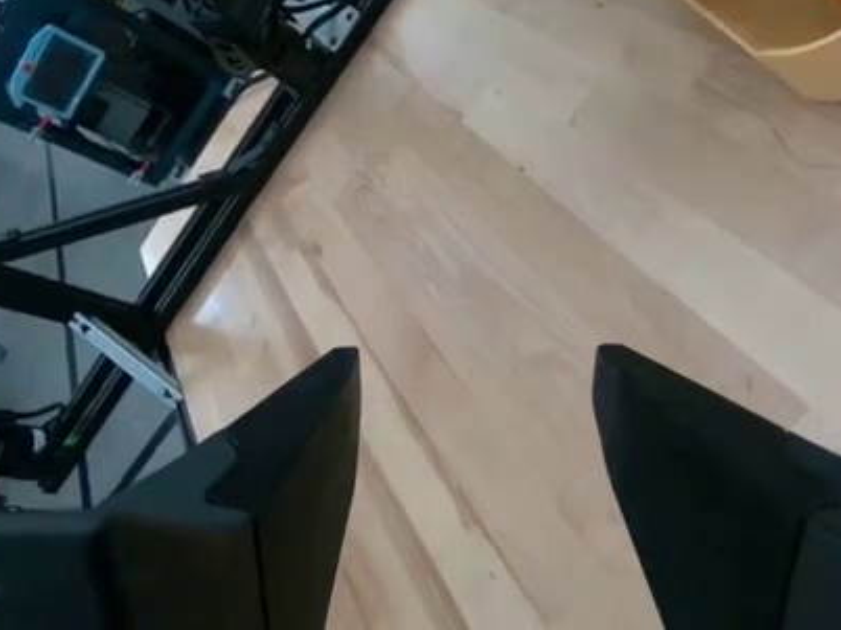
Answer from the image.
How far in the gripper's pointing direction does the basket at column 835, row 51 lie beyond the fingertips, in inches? It's 8.9 in.
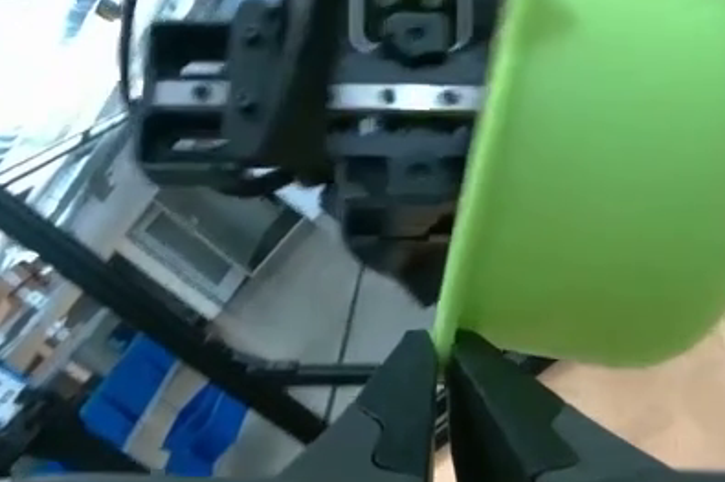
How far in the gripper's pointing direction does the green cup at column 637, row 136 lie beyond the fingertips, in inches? It's 0.4 in.
